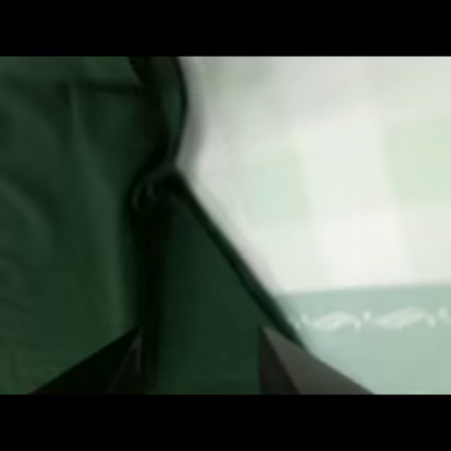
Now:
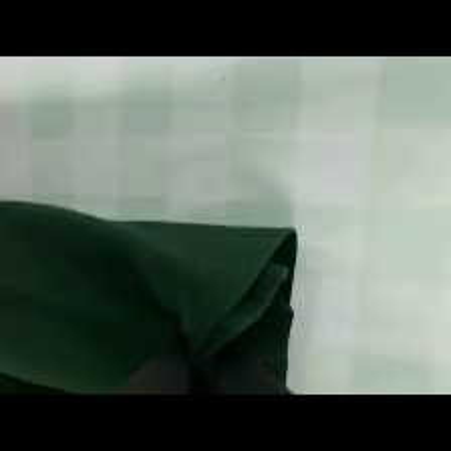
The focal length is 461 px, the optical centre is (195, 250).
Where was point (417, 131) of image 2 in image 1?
out of view
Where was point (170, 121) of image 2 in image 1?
out of view
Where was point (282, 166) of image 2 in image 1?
out of view
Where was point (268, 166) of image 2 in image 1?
out of view
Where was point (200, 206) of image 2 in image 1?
out of view
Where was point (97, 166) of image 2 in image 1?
out of view
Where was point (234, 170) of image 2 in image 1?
out of view
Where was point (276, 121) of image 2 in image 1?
out of view
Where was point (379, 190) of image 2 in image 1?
out of view
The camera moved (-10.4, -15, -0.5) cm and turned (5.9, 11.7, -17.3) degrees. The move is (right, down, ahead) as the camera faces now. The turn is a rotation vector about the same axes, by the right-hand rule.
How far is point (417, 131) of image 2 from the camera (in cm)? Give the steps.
In image 1: out of view, so can't triangulate
Estimated depth ≈ 23.6 cm
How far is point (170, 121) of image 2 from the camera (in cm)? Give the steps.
In image 1: out of view, so can't triangulate
Estimated depth ≈ 29.7 cm
